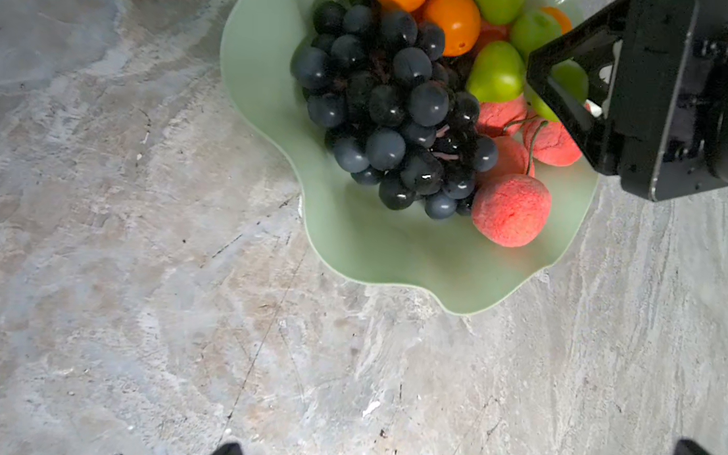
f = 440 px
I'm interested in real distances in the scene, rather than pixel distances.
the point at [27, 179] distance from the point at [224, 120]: 0.076 m
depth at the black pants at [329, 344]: no black pants in view
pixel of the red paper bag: not visible
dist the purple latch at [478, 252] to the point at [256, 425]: no purple latch in view
